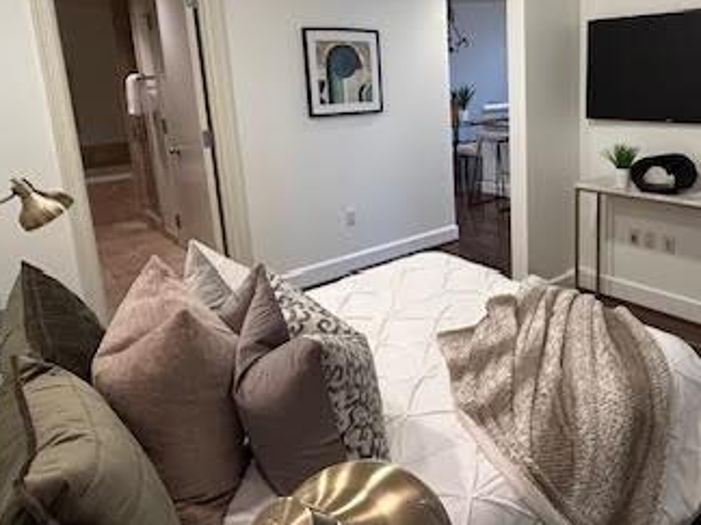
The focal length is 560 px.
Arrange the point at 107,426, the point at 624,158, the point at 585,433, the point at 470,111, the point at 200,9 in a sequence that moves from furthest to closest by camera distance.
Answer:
the point at 470,111
the point at 200,9
the point at 624,158
the point at 585,433
the point at 107,426

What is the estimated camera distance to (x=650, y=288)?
3070mm

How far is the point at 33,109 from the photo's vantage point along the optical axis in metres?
3.02

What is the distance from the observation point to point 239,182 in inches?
142

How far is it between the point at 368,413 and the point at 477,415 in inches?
13.8

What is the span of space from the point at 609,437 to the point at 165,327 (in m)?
1.04

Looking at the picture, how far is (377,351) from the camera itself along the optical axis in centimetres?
188

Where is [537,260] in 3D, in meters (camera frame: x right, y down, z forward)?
(1.13, -0.02, 3.20)

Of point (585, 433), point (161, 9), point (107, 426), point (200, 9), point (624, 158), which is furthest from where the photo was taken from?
point (161, 9)

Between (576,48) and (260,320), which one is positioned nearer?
(260,320)

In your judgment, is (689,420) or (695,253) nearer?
(689,420)

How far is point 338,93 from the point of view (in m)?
3.77

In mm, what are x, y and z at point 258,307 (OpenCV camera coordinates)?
(-191, 93, 1384)

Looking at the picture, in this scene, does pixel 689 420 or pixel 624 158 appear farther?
pixel 624 158

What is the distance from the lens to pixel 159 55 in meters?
4.33

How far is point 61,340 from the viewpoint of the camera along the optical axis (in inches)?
58.0

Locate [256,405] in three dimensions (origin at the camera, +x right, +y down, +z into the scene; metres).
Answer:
(-0.17, 0.28, 1.24)

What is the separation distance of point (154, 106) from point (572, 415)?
4.33 meters

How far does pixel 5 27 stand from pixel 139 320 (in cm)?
225

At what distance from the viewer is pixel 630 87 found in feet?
9.16

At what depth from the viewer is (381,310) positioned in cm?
212

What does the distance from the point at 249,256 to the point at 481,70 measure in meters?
5.06

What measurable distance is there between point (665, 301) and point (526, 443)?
2150 mm
